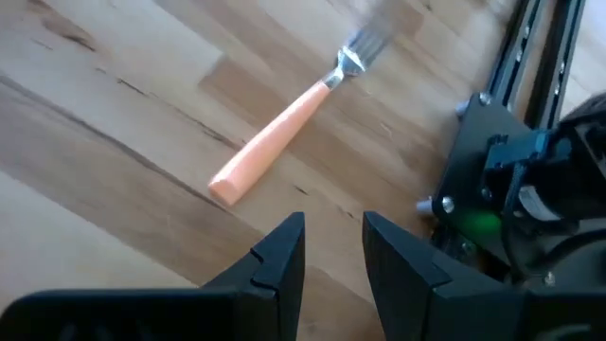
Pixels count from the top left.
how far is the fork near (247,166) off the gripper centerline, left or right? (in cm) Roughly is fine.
5 centimetres to the left

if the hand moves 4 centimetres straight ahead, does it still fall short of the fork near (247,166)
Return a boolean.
true

